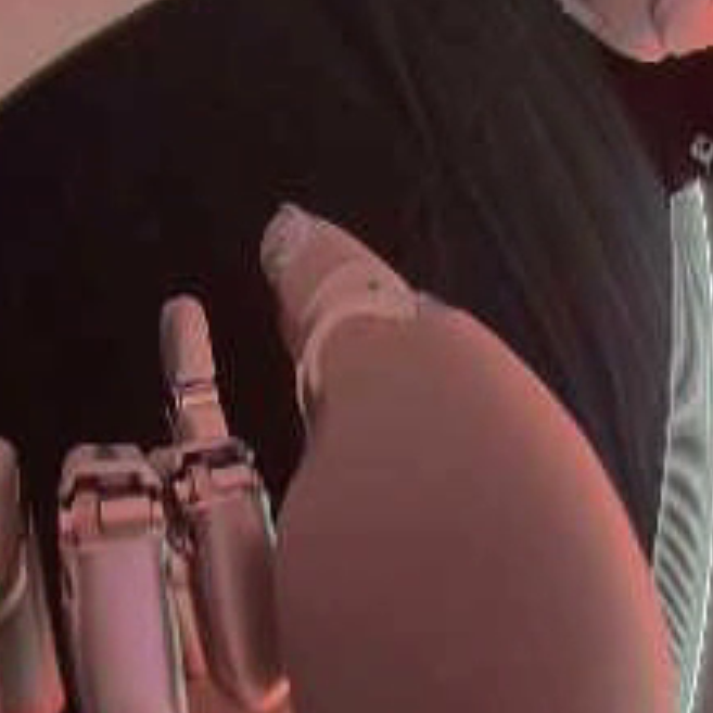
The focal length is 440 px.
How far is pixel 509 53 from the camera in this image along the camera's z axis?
4.323ft

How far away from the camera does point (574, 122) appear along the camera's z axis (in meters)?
1.504

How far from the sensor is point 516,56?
1346 mm

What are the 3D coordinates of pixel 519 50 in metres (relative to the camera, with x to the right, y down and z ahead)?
(0.589, -0.868, 1.375)

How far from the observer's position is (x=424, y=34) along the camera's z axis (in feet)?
3.378

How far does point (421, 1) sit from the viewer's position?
3.488 ft

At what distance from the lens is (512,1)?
1.483m

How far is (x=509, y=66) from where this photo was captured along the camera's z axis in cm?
129.2

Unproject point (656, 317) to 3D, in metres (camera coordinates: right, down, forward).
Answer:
(1.257, -0.151, 1.609)

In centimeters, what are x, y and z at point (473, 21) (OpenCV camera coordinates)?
(38.5, -84.8, 122.5)

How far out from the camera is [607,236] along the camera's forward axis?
1.438 m

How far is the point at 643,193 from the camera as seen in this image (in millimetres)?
1840
